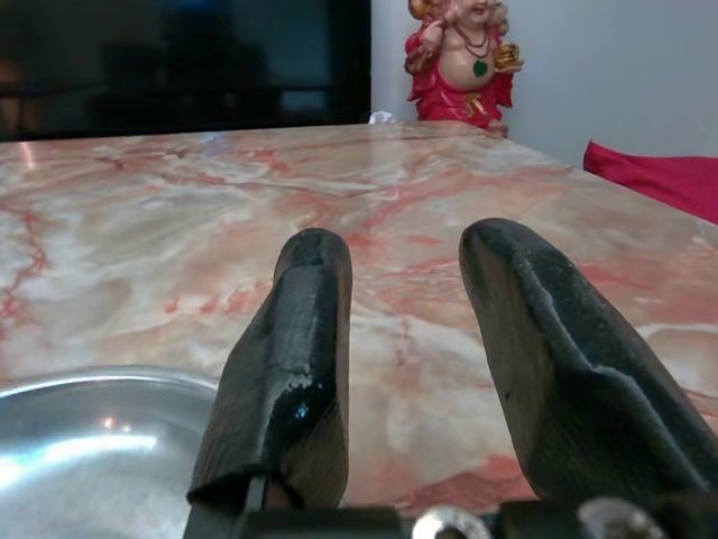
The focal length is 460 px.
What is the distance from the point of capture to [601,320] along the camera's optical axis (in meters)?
0.06

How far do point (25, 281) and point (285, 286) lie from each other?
343mm

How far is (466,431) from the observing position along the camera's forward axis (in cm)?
20.1

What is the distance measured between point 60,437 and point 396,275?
21.6 centimetres

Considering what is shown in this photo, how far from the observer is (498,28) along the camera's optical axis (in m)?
1.24

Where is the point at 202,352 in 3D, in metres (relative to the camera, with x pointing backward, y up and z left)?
(-0.256, -0.049, 0.087)

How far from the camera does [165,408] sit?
0.18 meters

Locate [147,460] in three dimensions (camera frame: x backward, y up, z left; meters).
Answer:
(-0.177, -0.076, 0.082)

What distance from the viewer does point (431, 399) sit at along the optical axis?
0.22 m

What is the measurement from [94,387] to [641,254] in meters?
0.38

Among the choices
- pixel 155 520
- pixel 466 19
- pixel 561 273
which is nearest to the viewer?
pixel 561 273

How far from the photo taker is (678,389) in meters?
0.06

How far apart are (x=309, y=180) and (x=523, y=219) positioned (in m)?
0.25

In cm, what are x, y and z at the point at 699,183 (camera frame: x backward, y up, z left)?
(-81.9, 14.7, -61.5)

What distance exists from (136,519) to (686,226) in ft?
1.52

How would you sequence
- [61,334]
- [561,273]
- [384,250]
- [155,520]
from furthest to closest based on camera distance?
[384,250] > [61,334] > [155,520] > [561,273]

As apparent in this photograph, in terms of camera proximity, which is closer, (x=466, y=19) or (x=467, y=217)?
(x=467, y=217)

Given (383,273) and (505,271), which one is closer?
(505,271)

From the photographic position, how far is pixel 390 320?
277 mm

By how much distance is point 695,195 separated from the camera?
80.0 centimetres

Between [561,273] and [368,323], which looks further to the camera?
[368,323]

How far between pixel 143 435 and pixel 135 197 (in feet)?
1.21

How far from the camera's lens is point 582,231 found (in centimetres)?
39.8
